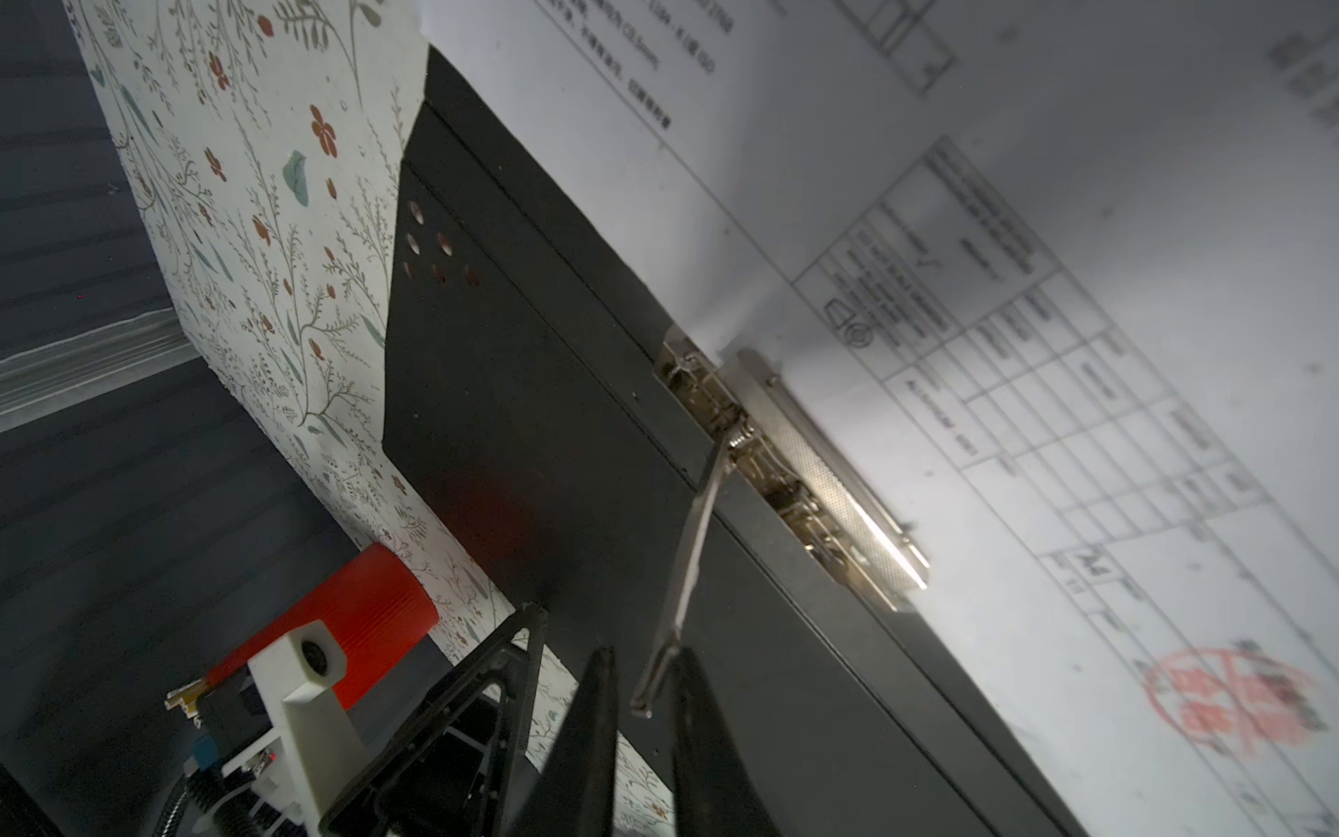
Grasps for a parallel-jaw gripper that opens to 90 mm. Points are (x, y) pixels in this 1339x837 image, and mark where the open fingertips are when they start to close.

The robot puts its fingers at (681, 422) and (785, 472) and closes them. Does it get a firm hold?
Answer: Yes

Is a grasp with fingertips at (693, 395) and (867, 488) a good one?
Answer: No

